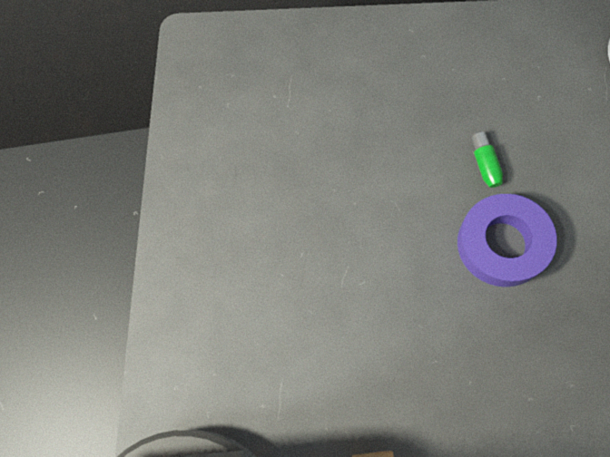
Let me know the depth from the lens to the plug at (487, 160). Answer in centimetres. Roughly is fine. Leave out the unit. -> 48
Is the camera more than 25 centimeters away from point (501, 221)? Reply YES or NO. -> YES
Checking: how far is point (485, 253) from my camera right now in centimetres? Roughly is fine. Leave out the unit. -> 46
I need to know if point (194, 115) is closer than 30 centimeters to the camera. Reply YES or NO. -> NO
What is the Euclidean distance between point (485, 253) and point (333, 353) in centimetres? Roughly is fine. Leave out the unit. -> 13
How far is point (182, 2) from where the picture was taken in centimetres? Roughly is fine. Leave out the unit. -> 87
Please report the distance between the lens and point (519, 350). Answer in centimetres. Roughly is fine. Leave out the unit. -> 45
